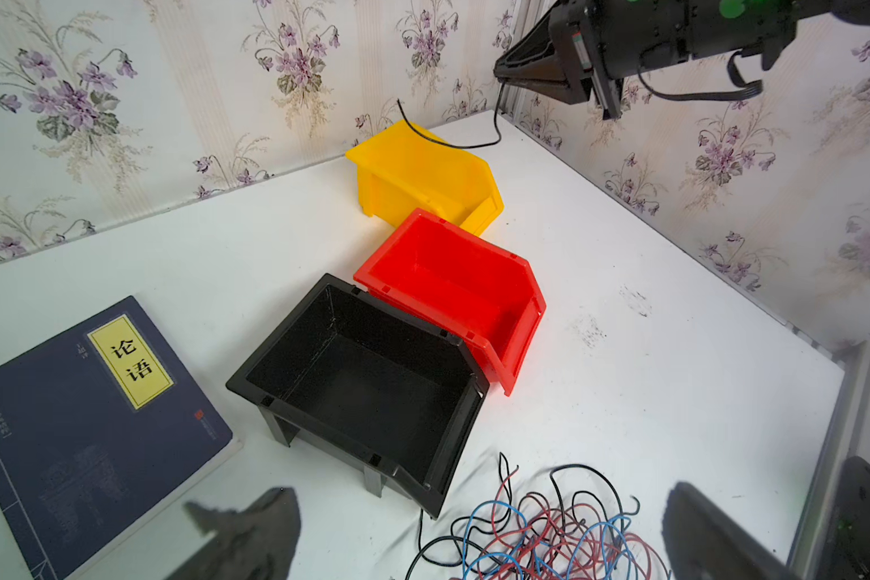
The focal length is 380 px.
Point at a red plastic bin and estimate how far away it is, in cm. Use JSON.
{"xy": [460, 282], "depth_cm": 46.5}
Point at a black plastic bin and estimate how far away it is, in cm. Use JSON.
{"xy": [362, 379], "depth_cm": 37.7}
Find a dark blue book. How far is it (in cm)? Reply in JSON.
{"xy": [94, 426], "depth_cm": 30.1}
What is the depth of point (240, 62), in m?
0.44
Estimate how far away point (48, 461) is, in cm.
28.3
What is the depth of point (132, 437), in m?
0.30
